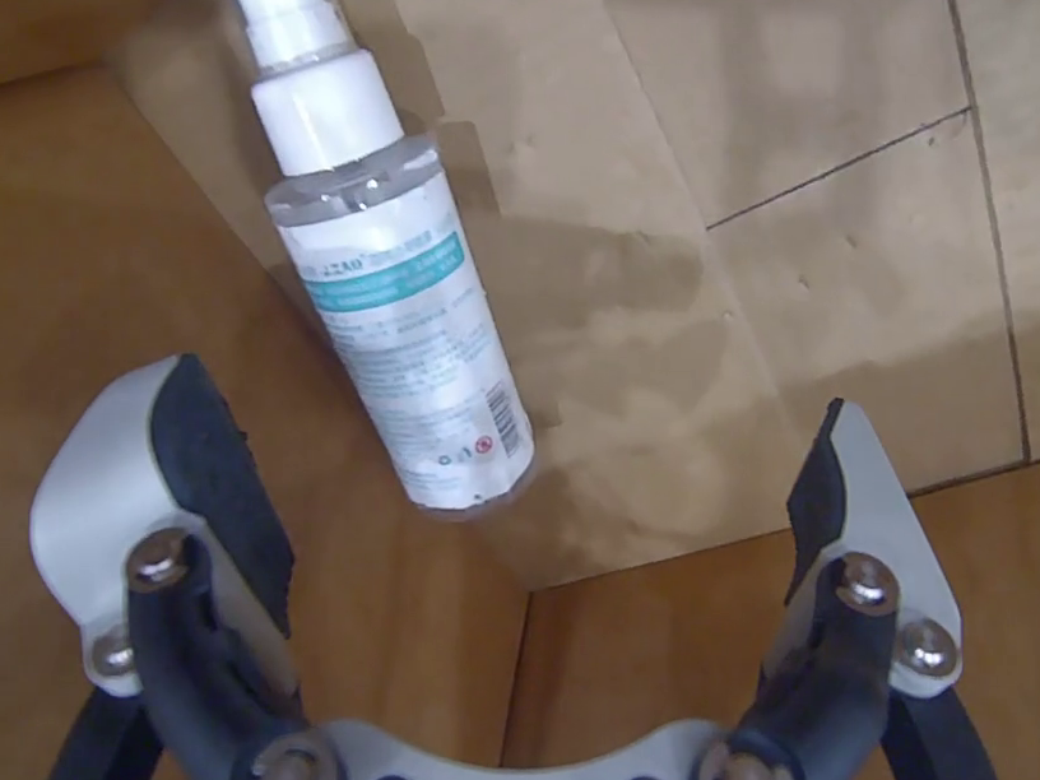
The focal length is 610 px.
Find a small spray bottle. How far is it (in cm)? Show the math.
Location: (363, 213)
Edge pixels: (282, 237), (446, 180)
Size in pixels = √((446 − 282)² + (237 − 180)²) = 174 px
Physical size ≈ 3.7 cm
Distance = focal length × physical size / size in pixels = 610 × 3.7 / 174 = 13.0 cm
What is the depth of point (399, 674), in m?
0.169
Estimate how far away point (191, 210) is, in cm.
15.9
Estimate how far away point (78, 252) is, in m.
0.128
